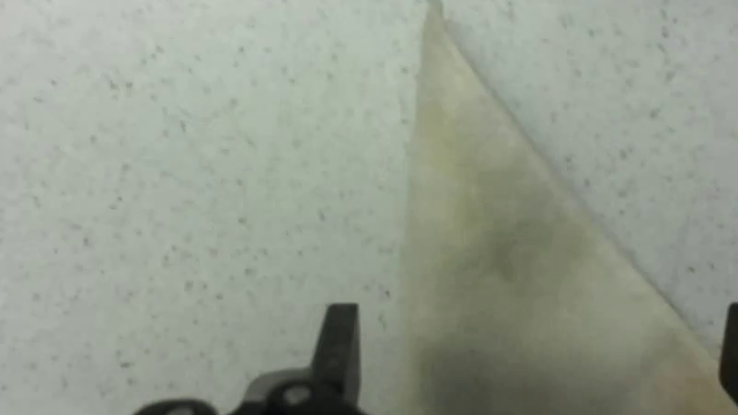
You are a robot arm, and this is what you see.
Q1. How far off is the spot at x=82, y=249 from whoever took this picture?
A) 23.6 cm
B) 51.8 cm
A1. A) 23.6 cm

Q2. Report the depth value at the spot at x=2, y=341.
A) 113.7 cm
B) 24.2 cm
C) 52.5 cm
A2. B) 24.2 cm

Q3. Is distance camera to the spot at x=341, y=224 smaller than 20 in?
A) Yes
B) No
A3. A) Yes

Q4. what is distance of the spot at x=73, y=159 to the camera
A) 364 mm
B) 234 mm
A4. B) 234 mm

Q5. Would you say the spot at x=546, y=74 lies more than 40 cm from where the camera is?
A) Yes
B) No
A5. B) No

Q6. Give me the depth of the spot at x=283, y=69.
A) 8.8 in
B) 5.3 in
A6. A) 8.8 in

